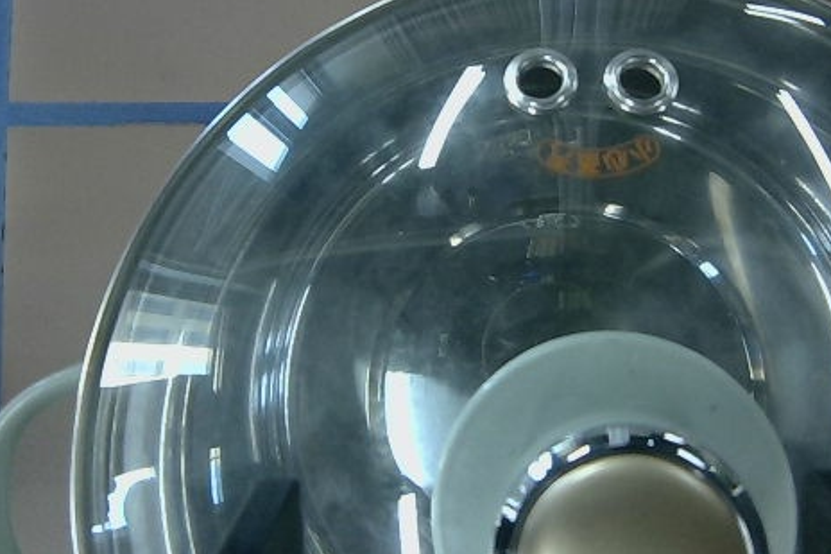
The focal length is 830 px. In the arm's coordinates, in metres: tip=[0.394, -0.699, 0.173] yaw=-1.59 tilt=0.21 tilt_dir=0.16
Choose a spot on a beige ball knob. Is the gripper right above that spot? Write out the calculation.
Beige ball knob: at (633, 536)
Where the gripper would land: (546, 492)
Gap right in the picture: about 0.013 m
Gap up in the picture: about 0.000 m
Picture right, in the arm's axes = (cos(yaw), sin(yaw)) = (cos(-1.59), sin(-1.59)) = (-0.019, -1.000)
Picture up, in the arm's axes = (-sin(yaw), cos(yaw)) = (1.000, -0.019)
Move = gap right * picture right + gap up * picture up = 0.013 * (-0.019, -1.000) + 0.000 * (1.000, -0.019) = (0.000, -0.013) m
Target = tip + move = (0.394, -0.699) + (0.000, -0.013) = (0.394, -0.712) m
Length of the move = sqrt(0.000^2 + (-0.013)^2) = 0.013 m
Lined up (within 0.02 m)? 0.013 < 0.02, so yes
